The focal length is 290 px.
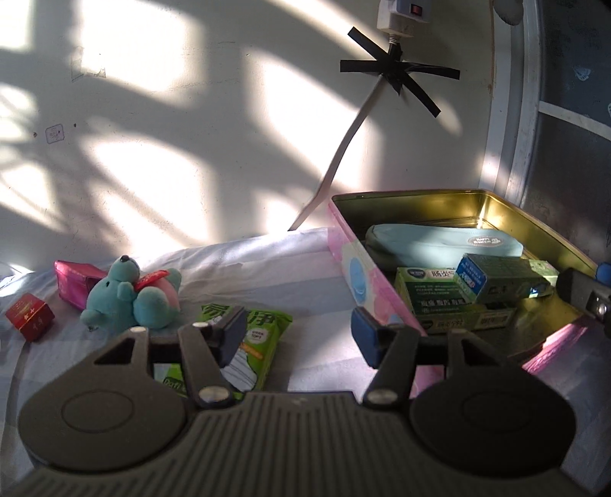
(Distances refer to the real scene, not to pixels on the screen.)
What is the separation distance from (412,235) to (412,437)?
32.2cm

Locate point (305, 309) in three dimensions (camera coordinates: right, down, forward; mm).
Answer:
(8, 66, 289)

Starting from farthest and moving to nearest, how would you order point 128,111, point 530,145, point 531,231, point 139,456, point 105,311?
point 530,145, point 531,231, point 128,111, point 105,311, point 139,456

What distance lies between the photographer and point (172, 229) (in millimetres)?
395

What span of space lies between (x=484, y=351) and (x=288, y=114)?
360 millimetres

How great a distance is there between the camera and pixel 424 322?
23.5cm

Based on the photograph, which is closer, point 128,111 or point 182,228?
point 128,111

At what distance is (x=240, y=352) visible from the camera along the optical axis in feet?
0.691

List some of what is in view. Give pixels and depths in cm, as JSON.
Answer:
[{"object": "green packet", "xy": [252, 344], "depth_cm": 21.8}, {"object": "bed sheet", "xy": [313, 275], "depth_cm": 34.0}]

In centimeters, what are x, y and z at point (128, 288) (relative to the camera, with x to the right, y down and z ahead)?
(-15.8, 4.0, 23.0)

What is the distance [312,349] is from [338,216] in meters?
0.158

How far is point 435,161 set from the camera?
45.3 cm

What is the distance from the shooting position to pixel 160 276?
25.8 cm

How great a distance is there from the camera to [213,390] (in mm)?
62

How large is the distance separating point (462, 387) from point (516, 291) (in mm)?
250

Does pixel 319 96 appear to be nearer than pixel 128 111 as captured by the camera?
No

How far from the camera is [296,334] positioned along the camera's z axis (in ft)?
0.847

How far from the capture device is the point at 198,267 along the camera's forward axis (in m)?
0.357
